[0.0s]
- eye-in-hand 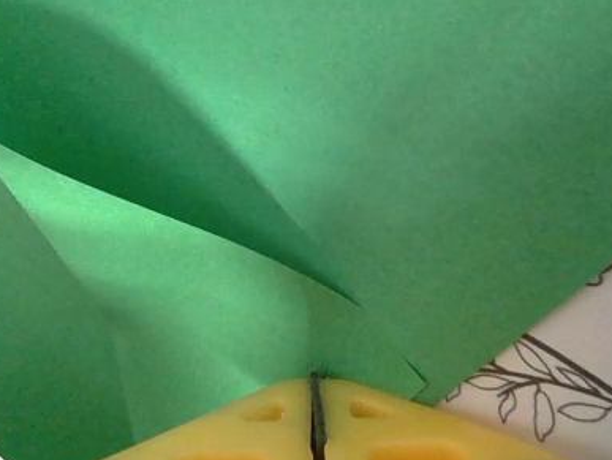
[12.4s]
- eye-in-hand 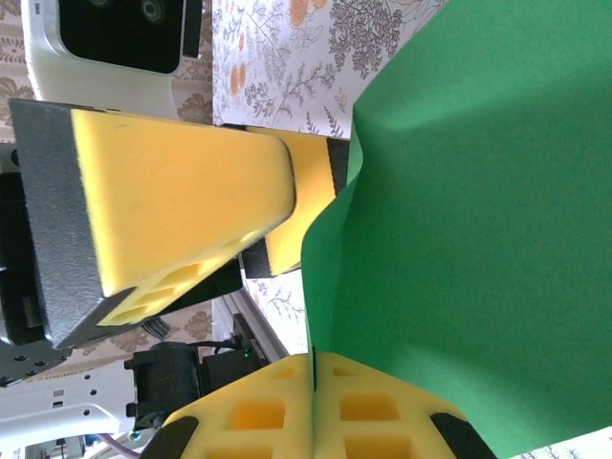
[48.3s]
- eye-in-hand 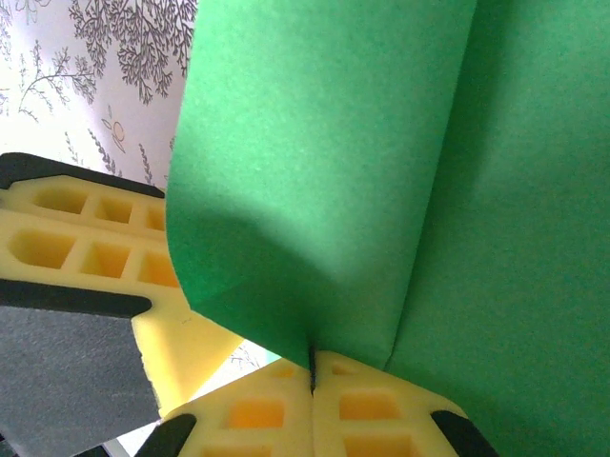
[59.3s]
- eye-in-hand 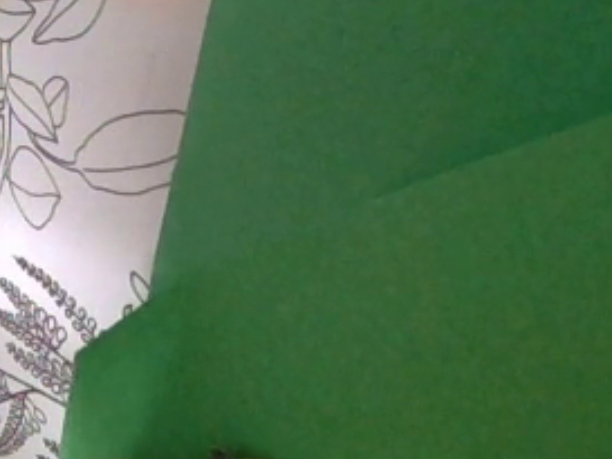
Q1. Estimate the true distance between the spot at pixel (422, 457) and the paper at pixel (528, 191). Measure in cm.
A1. Roughly 2.6cm in a straight line.

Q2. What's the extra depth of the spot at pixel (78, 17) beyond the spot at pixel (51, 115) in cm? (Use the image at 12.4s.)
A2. Approximately 4.6cm.

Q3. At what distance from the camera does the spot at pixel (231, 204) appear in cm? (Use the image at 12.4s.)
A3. Close to 6.8cm.

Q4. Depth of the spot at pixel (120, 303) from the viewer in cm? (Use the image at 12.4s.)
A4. Roughly 7.4cm.

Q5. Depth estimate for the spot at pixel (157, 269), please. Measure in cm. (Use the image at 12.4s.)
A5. 6.6cm or so.

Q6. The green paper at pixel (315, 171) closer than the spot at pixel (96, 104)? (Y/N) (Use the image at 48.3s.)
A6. Y

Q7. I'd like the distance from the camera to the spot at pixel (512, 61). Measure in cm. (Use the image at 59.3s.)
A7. 6.4cm from the camera.

